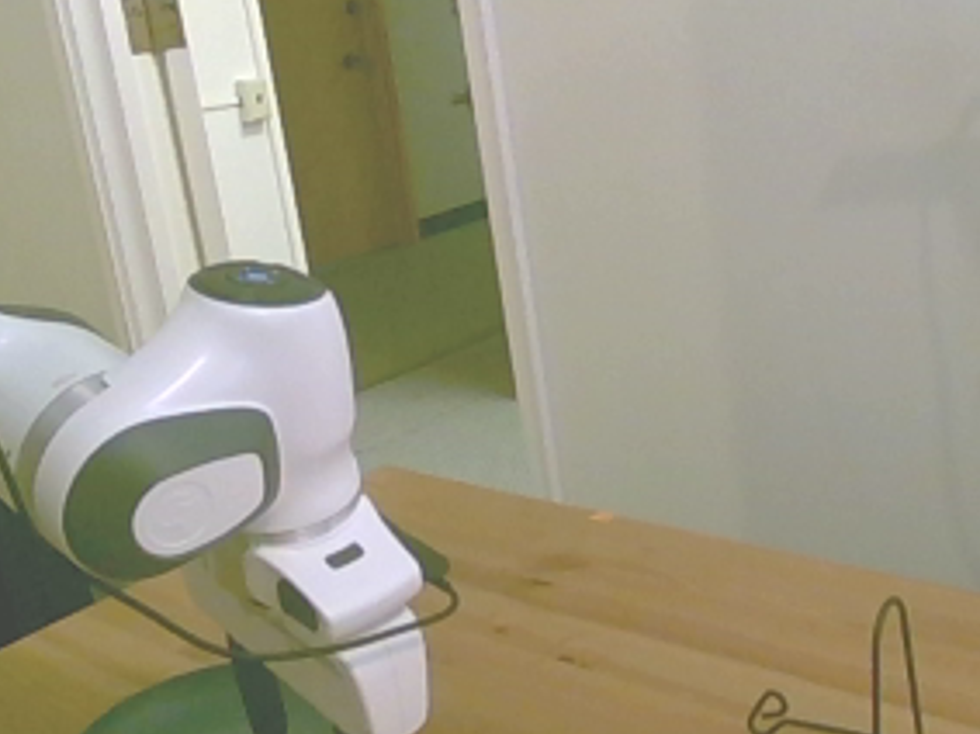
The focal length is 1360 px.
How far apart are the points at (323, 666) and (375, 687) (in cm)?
4.8
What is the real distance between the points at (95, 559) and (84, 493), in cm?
3.5
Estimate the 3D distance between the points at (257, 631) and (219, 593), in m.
0.040
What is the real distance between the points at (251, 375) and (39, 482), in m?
0.108
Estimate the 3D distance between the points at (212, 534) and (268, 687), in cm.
23.4
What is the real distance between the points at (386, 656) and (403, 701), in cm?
3.1
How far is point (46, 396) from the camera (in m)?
0.656
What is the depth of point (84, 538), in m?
0.623
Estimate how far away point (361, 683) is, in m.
0.711
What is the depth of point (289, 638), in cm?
76.9
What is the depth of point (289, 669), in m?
0.782
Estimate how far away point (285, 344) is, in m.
0.672
